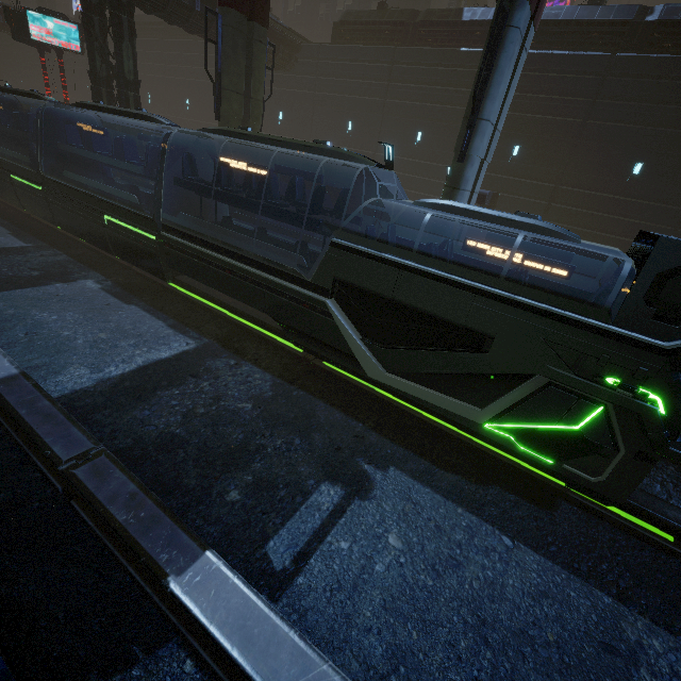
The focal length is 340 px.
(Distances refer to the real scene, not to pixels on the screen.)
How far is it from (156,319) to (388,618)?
10.9m

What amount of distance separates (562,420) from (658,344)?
217 cm

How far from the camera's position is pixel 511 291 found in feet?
20.5

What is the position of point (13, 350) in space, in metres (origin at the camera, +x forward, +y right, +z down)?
(9.02, -8.67, 0.27)

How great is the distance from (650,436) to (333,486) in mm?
5669

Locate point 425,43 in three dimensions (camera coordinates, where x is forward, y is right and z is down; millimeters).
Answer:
(21078, 5237, -18410)

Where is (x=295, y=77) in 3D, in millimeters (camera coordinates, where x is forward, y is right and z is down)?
(25781, -3424, -19940)

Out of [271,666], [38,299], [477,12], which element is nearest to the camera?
[271,666]

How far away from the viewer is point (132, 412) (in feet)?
25.8

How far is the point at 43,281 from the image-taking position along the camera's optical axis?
42.1 ft

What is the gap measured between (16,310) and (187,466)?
8877 millimetres

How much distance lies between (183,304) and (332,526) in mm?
10323

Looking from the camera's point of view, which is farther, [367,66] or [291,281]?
[367,66]

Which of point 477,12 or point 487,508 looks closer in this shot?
point 487,508

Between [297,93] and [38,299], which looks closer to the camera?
[38,299]

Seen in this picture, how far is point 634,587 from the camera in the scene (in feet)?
20.7

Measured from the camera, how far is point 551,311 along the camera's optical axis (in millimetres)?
5891

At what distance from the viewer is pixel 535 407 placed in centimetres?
689

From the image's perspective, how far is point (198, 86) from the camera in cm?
3100

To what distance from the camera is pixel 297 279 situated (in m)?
8.73

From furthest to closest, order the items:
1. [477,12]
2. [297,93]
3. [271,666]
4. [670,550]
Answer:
1. [297,93]
2. [477,12]
3. [670,550]
4. [271,666]

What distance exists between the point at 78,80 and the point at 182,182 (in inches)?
1896

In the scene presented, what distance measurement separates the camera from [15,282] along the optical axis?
12359 millimetres
